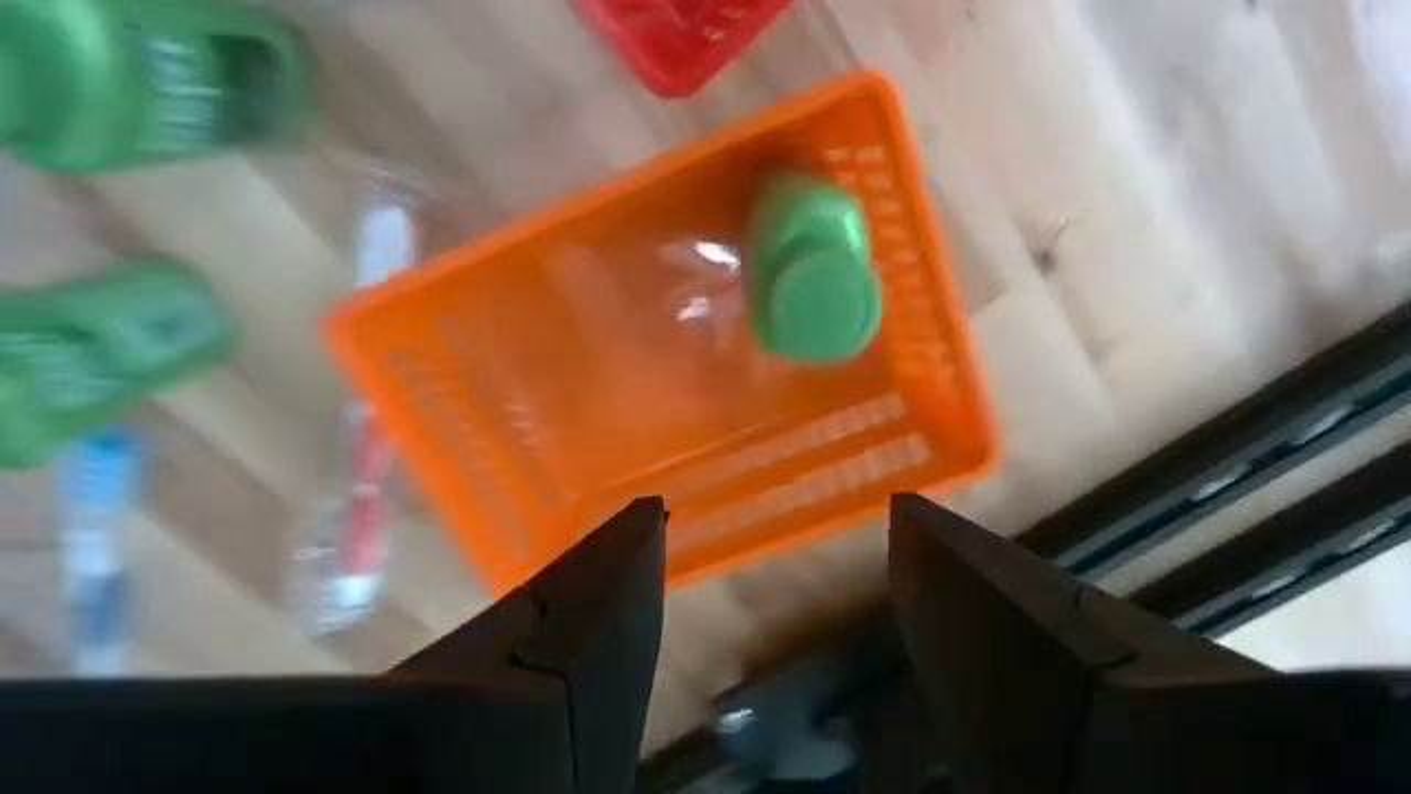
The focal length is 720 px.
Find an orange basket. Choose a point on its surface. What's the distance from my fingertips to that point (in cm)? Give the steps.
Where the fingertips would meet: at (788, 521), depth: about 10.9 cm
Orange basket: at (777, 470), depth: about 24.0 cm
Ahead = object depth - fingertip depth = 24.0 - 10.9 = 13.1 cm
Right of the fingertips: about 0.9 cm
Down from the fingertips: about 0.5 cm
Straight-line distance = sqrt(ahead^2 + right^2 + down^2) = sqrt(13.1^2 + 0.9^2 + 0.5^2) = 13.1 cm
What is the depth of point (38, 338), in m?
0.178
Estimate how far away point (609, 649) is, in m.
0.070
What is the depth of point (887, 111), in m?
0.159
